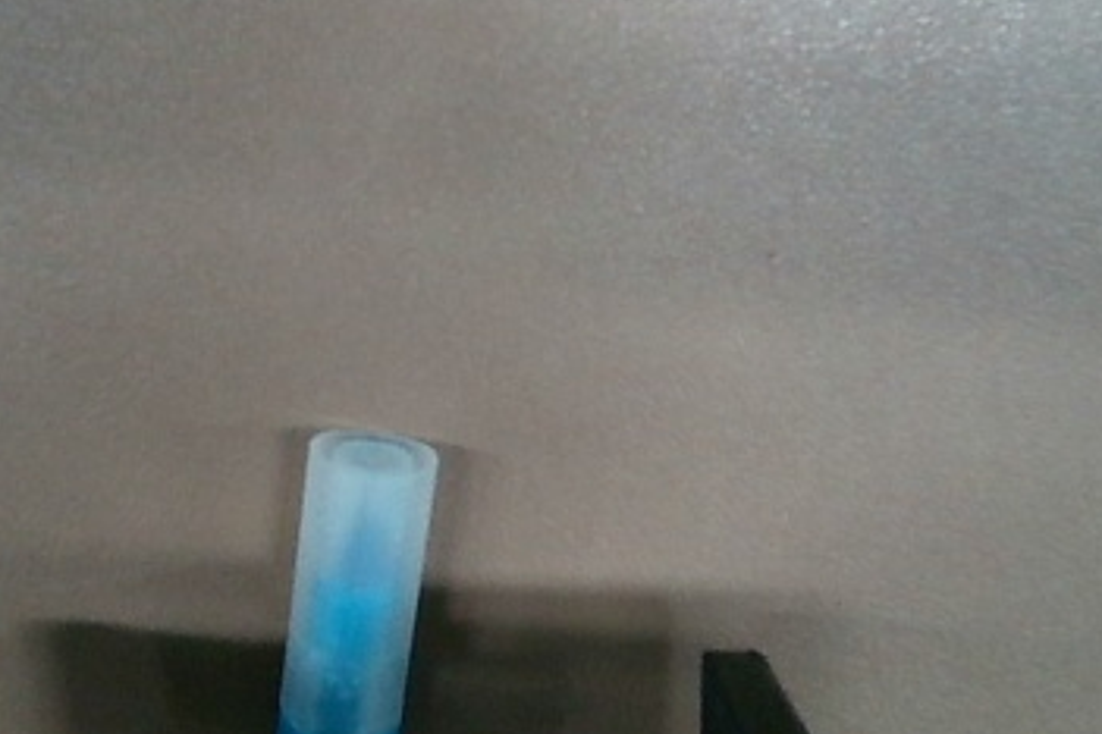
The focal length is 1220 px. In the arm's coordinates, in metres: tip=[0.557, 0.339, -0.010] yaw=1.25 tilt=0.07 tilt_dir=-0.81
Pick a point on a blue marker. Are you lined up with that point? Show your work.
Blue marker: at (340, 682)
Where the gripper would land: (344, 675)
Gap right in the image ~ 0.001 m
Gap up in the image ~ 0.009 m
Image right, in the arm's axes = (cos(yaw), sin(yaw)) = (cos(1.25), sin(1.25)) = (0.315, 0.949)
Image up, in the arm's axes = (-sin(yaw), cos(yaw)) = (-0.949, 0.315)
Move = gap right * image right + gap up * image up = 0.001 * (0.315, 0.949) + 0.009 * (-0.949, 0.315) = (-0.008, 0.004) m
Target = tip + move = (0.557, 0.339) + (-0.008, 0.004) = (0.549, 0.343) m
Distance to move = sqrt((-0.008)**2 + 0.004**2) = 0.009 m
Lined up (within 0.02 m)? 0.009 < 0.02, so yes
